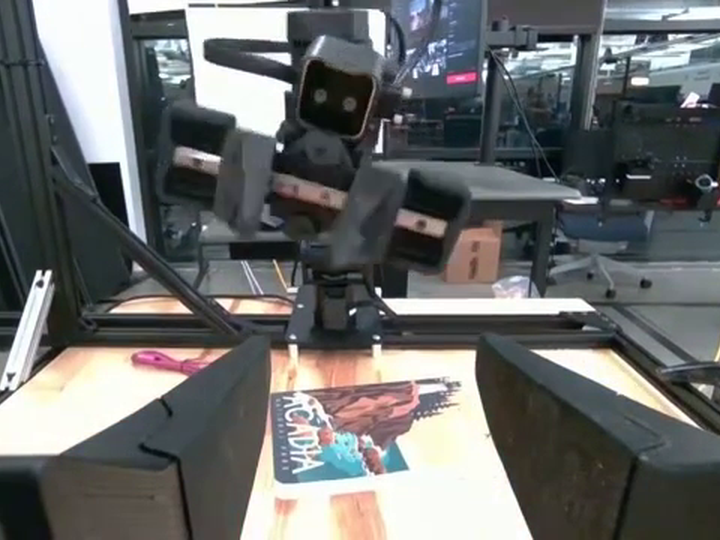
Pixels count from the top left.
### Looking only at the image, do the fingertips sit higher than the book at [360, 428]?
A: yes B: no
A: yes

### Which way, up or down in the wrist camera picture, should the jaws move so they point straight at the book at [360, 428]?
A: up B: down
B: down

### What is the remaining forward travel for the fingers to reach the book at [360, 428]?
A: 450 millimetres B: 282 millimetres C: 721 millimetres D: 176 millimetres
B: 282 millimetres

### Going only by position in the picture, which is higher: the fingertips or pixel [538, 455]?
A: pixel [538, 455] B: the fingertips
B: the fingertips

